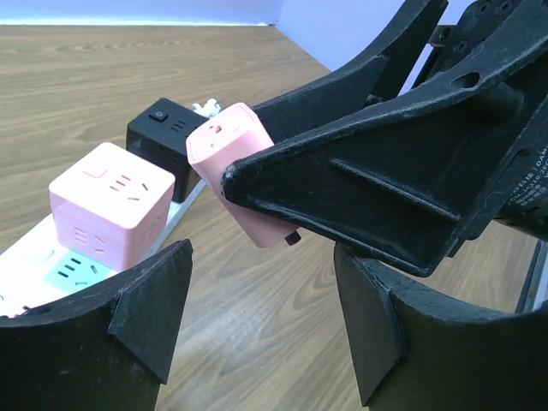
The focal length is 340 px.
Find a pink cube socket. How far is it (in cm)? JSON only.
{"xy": [111, 200], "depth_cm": 21.3}
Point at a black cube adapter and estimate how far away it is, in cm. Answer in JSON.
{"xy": [157, 134], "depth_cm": 26.8}
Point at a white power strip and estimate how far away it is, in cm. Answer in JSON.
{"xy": [31, 259], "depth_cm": 22.8}
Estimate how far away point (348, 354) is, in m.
0.301
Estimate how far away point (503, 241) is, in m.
0.520
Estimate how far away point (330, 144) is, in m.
0.103
